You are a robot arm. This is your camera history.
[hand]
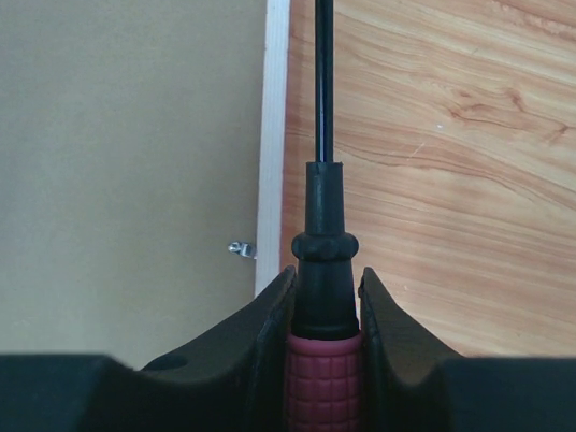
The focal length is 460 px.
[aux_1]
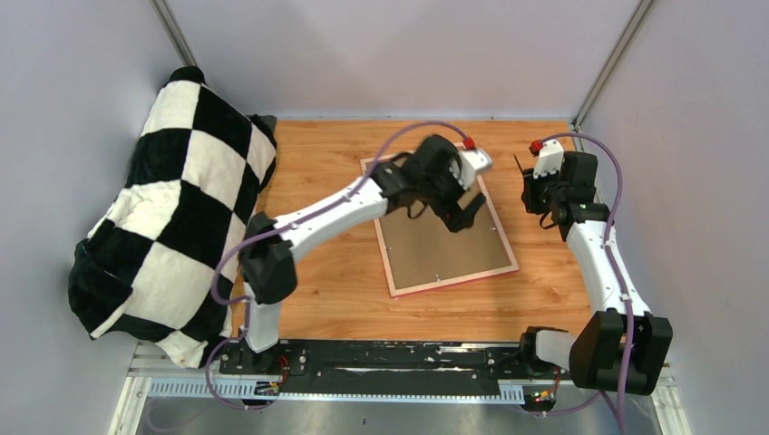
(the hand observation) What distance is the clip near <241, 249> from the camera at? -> 30.2 centimetres
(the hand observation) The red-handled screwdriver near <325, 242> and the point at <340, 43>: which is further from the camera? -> The point at <340, 43>
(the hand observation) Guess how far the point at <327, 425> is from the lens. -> 10.5 centimetres
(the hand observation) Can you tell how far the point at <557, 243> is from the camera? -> 29.5 centimetres
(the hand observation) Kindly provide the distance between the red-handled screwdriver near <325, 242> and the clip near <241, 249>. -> 19.6 centimetres
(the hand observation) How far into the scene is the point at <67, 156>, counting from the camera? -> 30.7 centimetres
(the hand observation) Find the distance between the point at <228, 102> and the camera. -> 30.4 centimetres
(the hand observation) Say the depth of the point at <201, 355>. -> 8.1 centimetres
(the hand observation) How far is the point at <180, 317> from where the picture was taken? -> 30.5 centimetres
